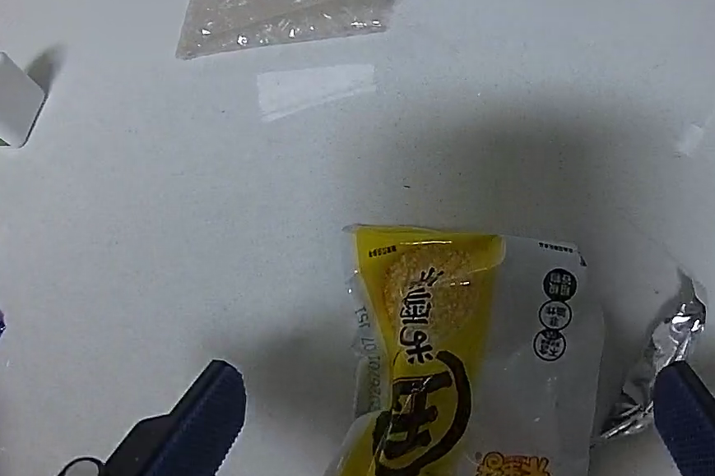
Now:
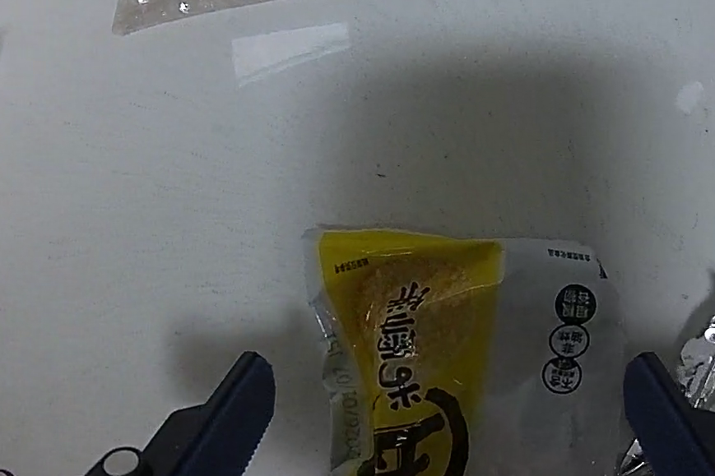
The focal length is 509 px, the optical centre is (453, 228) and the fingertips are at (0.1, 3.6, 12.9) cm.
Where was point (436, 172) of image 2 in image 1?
[452, 185]
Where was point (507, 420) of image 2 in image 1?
[503, 381]
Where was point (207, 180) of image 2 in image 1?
[259, 184]
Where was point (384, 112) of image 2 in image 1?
[411, 136]
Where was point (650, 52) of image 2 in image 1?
[642, 90]
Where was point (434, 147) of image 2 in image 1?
[451, 165]
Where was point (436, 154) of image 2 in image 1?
[452, 171]
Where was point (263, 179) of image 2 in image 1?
[308, 185]
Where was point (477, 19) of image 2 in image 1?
[491, 62]
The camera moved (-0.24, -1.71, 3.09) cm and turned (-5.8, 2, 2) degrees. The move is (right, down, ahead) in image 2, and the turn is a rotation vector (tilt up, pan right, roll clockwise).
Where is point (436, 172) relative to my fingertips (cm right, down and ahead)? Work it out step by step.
Match in image 1: (452, 185)
Lens distortion: small
Without the rotation = (452, 185) rotated by (5.8, -2, -2) degrees = (432, 133)
Disparity in y = 133 − 172 = -39 px
Pixels from centre = 133 − 228 = -95 px
Depth = (focal length × move down − pixels from centre × move ahead) / disparity = (509 × (-1.71) − (-95) × 3.09) / (-39) = (-870.39 − (-293.55)) / (-39) = -576.84 / (-39) = 14.8 cm
Right of the camera = (x − centre x) × depth / focal length = (436 − 453) × 14.8 / 509 = -0.5 cm
Down from the camera = (y − centre y) × depth / focal length = (172 − 228) × 14.8 / 509 = -1.6 cm
From the fingertips = (right, down, depth) − fingertips = (-0.5, -1.6, 14.8) − (0.1, 3.6, 12.9) = (-0.6, -5.2, 1.9) cm
Would the fingertips close on that exact spot? no
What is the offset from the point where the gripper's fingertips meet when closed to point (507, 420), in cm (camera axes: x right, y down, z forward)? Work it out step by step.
Match in image 1: (503, 381)
Lens distortion: small
Without the rotation = (503, 381) rotated by (5.8, -2, -2) degrees = (488, 324)
Disparity in y = 324 − 420 = -96 px
Pixels from centre = 324 − 228 = 96 px
Depth = (focal length × move down − pixels from centre × move ahead) / disparity = (509 × (-1.71) − 96 × 3.09) / (-96) = (-870.39 − 296.64) / (-96) = -1167.03 / (-96) = 12.2 cm
Right of the camera ≈ 1.4 cm
Down from the camera ≈ 4.9 cm
From the fingertips = (right, down, depth) − fingertips = (1.4, 4.9, 12.2) − (0.1, 3.6, 12.9) = (1.3, 1.3, -0.7) cm
Would the fingertips close on that exact spot? yes
